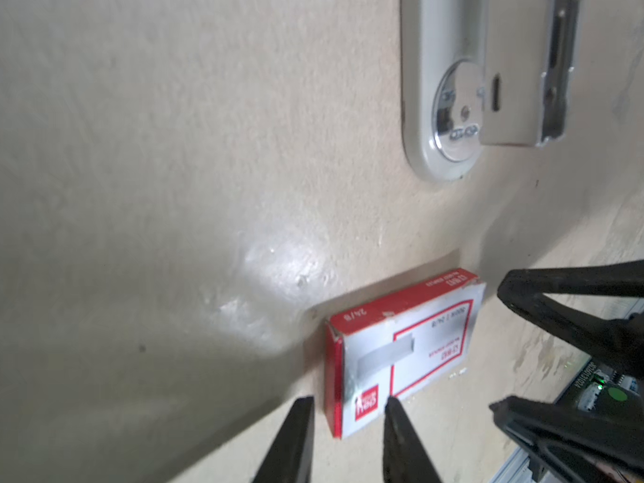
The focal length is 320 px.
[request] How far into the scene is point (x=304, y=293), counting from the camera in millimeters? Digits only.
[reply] 96
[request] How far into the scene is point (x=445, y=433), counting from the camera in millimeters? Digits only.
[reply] 176
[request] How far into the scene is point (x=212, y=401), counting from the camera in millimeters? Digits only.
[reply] 90
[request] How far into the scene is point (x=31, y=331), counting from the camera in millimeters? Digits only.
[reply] 65
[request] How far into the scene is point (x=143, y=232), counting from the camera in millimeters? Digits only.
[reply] 70
